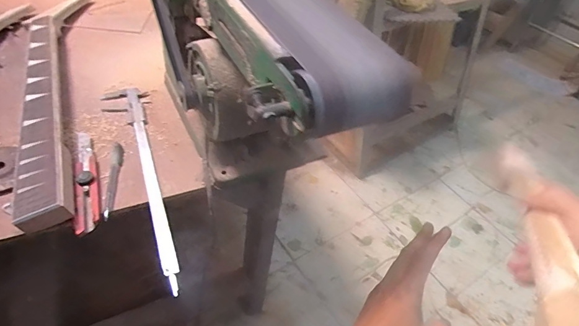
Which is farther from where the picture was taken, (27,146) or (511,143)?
(511,143)

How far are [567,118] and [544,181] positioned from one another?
630 mm

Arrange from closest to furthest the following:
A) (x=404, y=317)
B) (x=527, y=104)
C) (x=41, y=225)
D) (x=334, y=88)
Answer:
(x=334, y=88) < (x=404, y=317) < (x=41, y=225) < (x=527, y=104)

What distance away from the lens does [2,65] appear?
717 mm

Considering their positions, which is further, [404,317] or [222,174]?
[222,174]

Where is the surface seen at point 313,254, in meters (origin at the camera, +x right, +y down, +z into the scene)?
(0.085, 0.325, 1.315)

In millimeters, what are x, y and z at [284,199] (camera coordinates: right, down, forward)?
(-21, 146, 1469)

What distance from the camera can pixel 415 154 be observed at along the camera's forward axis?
65.97 inches

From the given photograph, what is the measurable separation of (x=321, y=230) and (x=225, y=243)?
0.358m

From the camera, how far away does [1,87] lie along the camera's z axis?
2.183 ft

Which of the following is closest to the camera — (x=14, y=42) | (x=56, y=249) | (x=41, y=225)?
(x=41, y=225)

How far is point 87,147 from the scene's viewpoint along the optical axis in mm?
573

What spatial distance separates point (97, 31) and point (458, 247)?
1368 mm

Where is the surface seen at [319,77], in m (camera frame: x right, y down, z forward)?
(0.026, -0.073, 0.318)

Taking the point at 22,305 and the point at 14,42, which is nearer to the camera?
the point at 14,42

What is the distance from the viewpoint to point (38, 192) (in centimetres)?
47.2

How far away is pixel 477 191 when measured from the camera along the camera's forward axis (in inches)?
64.12

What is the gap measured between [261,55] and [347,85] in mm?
88

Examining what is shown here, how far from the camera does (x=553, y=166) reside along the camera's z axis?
5.772ft

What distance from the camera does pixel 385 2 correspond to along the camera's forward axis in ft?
3.925

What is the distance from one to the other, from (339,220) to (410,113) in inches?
22.89

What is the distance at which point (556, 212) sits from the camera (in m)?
0.341

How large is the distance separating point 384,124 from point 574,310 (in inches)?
55.02
